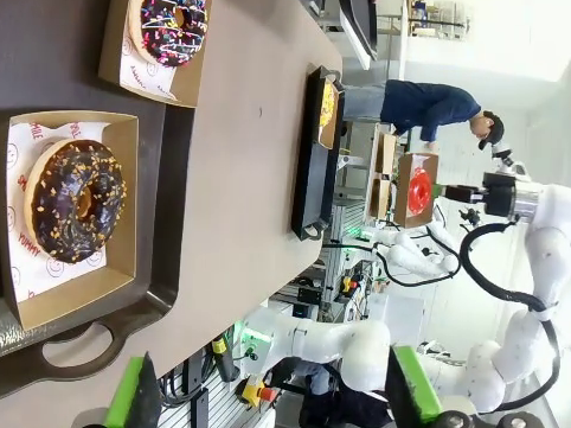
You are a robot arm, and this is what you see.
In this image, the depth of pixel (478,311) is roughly 400.3 centimeters.
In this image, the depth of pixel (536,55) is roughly 366.9 centimeters.
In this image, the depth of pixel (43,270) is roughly 29.0 centimeters.
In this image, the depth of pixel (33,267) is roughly 28.2 centimeters.
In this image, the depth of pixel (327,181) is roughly 115.2 centimeters.
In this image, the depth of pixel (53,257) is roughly 27.8 centimeters.
